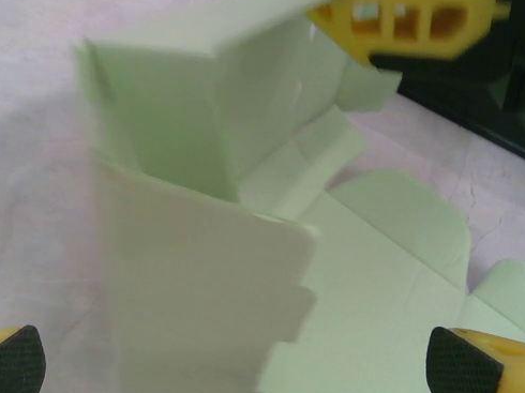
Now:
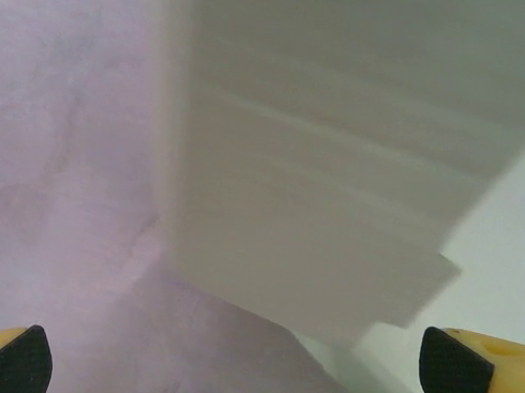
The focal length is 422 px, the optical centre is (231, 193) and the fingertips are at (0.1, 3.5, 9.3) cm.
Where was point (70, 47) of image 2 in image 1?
[13, 150]
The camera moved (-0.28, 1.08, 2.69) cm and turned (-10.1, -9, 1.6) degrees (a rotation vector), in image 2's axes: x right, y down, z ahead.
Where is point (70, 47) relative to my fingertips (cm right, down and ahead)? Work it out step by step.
In image 1: (13, 150)
Lens distortion: small
With the camera's turn undone = (13, 150) rotated by (10.1, 9, -1.6) degrees = (84, 83)
Parallax in y = 83 - 47 = 36 px
Pixels from centre = 83 - 193 = -110 px
Depth = (focal length × move down - pixels from centre × move ahead) / parallax = (422 × 1.08 - (-110) × 2.69) / 36 = (455.76 - (-295.9)) / 36 = 751.66 / 36 = 20.9 cm
Right of the camera = (x - centre x) × depth / focal length = (70 - 231) × 20.9 / 422 = -8.0 cm
Down from the camera = (y - centre y) × depth / focal length = (47 - 193) × 20.9 / 422 = -7.2 cm
Offset = (right, down, depth) - fingertips = (-8.0, -7.2, 20.9) - (0.1, 3.5, 9.3) = (-8.1, -10.7, 11.6) cm
Between the fingers? no
